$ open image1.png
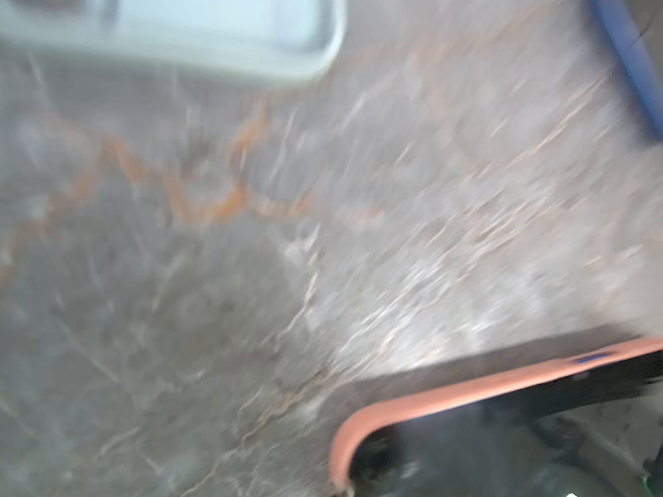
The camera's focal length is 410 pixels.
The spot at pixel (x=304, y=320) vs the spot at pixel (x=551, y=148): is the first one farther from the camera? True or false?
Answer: False.
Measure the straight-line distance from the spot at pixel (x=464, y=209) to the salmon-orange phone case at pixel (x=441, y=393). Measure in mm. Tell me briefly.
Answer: Estimated: 54 mm.
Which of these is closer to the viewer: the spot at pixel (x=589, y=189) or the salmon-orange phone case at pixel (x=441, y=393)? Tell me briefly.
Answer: It looks like the salmon-orange phone case at pixel (x=441, y=393) is nearer.
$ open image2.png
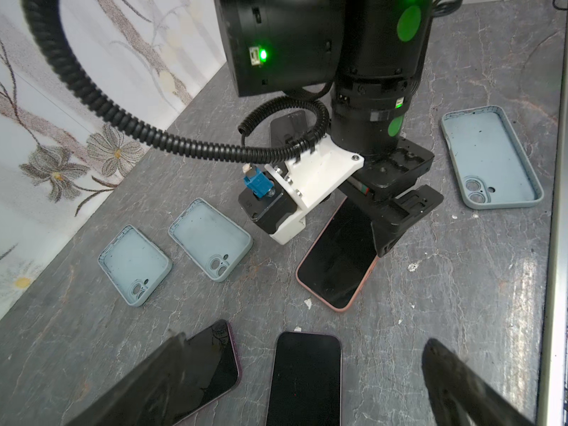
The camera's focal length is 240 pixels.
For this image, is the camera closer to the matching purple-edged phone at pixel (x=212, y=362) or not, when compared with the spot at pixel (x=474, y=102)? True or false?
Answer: True.
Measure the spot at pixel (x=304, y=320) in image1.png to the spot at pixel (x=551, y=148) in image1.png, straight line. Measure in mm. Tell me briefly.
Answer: Somewhere around 100 mm.
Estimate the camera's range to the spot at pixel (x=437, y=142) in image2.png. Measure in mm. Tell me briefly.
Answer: That's 317 mm.
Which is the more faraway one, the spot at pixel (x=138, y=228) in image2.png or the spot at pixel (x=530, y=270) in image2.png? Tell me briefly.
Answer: The spot at pixel (x=138, y=228) in image2.png is more distant.
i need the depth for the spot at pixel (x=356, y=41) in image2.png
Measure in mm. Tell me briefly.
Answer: I'd say 131 mm.
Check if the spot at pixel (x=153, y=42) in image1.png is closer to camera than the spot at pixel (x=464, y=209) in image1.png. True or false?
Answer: True.
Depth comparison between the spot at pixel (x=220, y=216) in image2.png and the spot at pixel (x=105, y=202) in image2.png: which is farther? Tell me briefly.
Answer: The spot at pixel (x=105, y=202) in image2.png is further.
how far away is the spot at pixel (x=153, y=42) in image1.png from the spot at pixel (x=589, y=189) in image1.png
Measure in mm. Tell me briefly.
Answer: Around 139 mm, point to point.
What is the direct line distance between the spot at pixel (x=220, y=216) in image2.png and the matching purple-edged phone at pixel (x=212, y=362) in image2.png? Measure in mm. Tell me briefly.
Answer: ~193 mm
